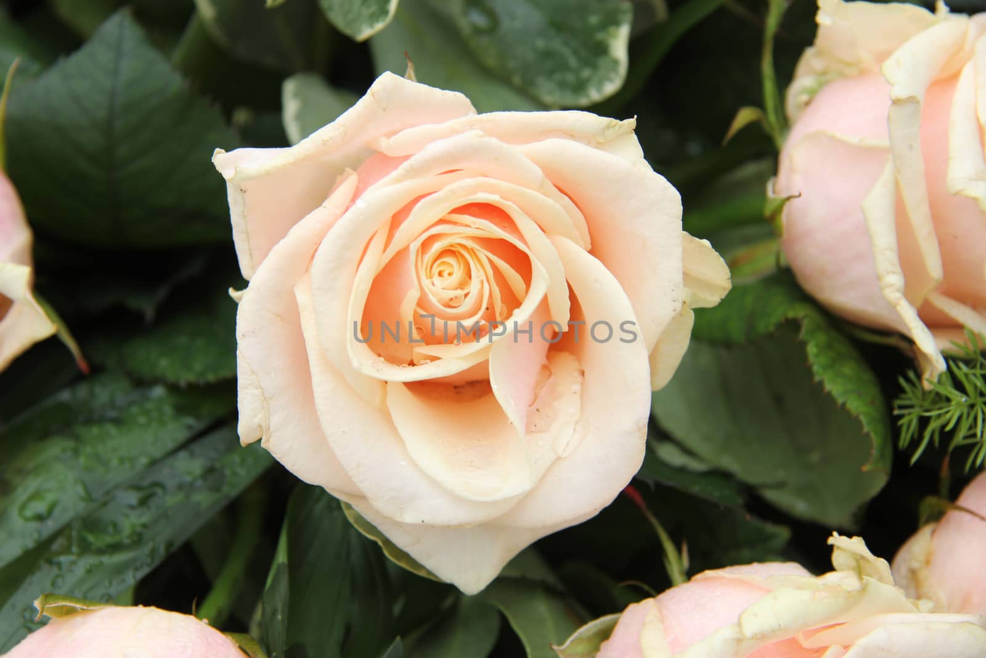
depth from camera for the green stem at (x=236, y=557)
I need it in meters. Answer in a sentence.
From the viewpoint of this photo, the green stem at (x=236, y=557) is 0.232 m away.
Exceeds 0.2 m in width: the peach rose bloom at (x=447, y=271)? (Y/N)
N
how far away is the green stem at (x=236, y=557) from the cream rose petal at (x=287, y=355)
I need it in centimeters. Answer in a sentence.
The real-world distance between the cream rose petal at (x=287, y=355) and the green stem at (x=236, y=557) is approximately 6.7 cm.
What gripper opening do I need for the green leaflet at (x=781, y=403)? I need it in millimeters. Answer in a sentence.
The physical width of the green leaflet at (x=781, y=403) comes out to 35 mm.
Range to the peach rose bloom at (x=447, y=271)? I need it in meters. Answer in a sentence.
The peach rose bloom at (x=447, y=271) is at a depth of 0.183 m.
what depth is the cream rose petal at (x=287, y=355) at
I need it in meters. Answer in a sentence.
The cream rose petal at (x=287, y=355) has a depth from the camera of 0.179 m.
